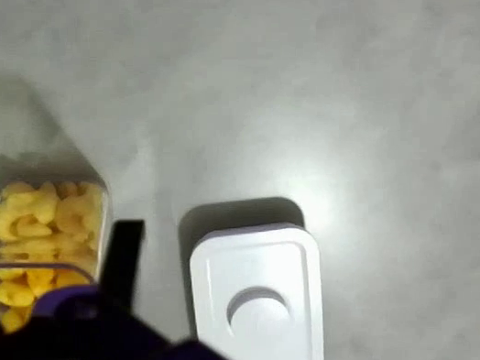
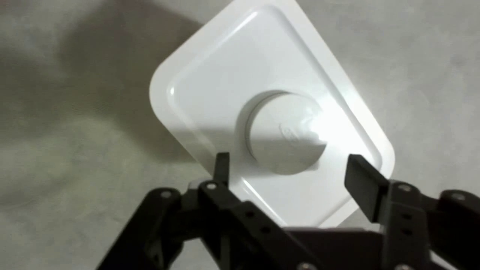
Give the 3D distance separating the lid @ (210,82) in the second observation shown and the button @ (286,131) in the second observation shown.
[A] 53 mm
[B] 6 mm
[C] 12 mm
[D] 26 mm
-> [A] 53 mm
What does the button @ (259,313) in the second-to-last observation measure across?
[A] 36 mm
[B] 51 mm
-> [B] 51 mm
